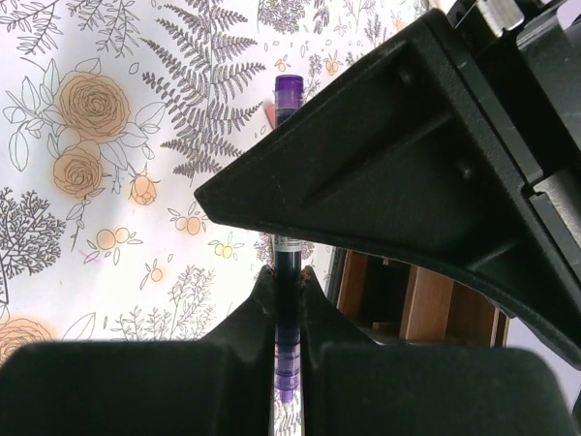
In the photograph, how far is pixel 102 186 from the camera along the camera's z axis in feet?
0.761

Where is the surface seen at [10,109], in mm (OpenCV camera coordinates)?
(-147, -56, 199)

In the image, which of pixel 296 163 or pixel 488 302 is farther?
pixel 488 302

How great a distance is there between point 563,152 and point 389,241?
48mm

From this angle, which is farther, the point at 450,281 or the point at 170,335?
the point at 450,281

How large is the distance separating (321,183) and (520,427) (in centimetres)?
8.9

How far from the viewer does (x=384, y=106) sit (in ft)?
0.344

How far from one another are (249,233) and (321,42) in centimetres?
19.3

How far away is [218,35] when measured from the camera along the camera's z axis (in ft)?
0.926

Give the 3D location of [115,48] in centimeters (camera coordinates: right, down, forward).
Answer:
(-10.7, -10.3, 23.3)

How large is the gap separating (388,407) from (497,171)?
0.080 meters

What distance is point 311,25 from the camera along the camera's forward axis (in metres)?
0.348

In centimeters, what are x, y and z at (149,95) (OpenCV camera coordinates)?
(-9.2, -8.0, 24.9)

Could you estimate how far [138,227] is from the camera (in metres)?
0.249

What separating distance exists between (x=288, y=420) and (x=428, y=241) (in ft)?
1.022

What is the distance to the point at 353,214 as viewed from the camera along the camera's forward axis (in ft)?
0.371

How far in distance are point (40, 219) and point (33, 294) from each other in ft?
0.137

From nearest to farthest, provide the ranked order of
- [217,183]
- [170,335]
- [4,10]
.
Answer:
[217,183], [4,10], [170,335]

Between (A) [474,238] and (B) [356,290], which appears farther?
(B) [356,290]

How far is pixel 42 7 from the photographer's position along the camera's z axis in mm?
206

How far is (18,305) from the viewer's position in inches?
8.10

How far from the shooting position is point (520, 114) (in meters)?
0.094

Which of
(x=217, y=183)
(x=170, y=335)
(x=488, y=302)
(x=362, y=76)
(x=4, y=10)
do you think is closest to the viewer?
(x=362, y=76)
